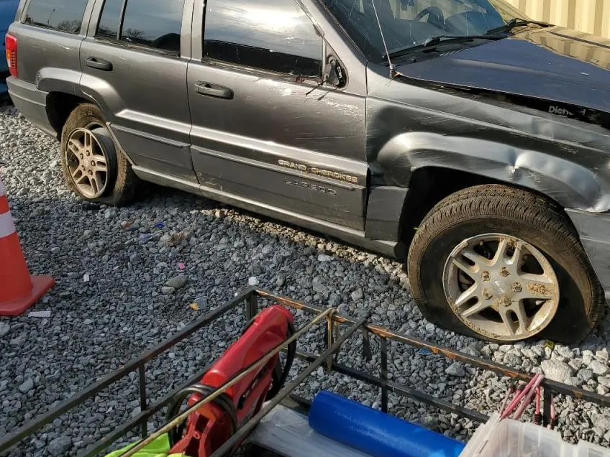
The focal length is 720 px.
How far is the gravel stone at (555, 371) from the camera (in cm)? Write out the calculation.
Edge pixels: (540, 365), (573, 374)
Physical size ≈ 14.8 cm
Size in the image = √((573 - 540)² + (374 - 365)²) = 34 px
Depth = focal length · physical size / size in the image = 720 · 14.8 / 34 = 313.4 cm
